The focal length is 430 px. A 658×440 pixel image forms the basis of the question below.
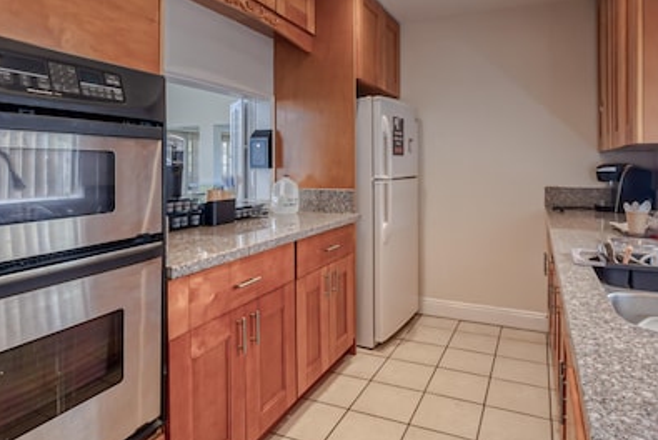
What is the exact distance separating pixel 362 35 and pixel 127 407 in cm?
234

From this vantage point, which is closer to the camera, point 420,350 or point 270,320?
point 270,320

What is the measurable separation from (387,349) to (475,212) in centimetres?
121

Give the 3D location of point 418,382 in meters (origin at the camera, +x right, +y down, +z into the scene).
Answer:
(0.51, 0.88, 2.50)

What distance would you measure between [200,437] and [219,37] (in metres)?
1.90

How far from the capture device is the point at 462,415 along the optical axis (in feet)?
7.16

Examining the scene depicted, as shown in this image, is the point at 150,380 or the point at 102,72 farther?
the point at 150,380

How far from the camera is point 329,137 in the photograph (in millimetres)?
2752

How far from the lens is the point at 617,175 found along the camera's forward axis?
270cm

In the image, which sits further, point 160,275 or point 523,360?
point 523,360

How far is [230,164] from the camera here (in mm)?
2661

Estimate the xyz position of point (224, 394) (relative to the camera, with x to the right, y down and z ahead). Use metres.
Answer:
(-0.37, 0.62, 1.69)

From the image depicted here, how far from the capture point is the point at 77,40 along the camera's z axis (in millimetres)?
1068

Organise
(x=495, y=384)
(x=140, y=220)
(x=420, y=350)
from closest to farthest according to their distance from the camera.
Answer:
(x=140, y=220), (x=495, y=384), (x=420, y=350)

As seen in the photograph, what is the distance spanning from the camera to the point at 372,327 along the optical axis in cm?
288

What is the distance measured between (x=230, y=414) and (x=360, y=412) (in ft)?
2.47

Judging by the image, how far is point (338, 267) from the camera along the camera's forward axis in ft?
8.37

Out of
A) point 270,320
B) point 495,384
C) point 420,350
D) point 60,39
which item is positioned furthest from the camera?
point 420,350

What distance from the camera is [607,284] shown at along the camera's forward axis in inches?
53.8

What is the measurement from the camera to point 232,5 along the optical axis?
203 centimetres

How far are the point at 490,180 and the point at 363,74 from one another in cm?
128

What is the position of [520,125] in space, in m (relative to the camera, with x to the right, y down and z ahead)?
(1.43, -0.71, 3.06)

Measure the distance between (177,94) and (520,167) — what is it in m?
2.39
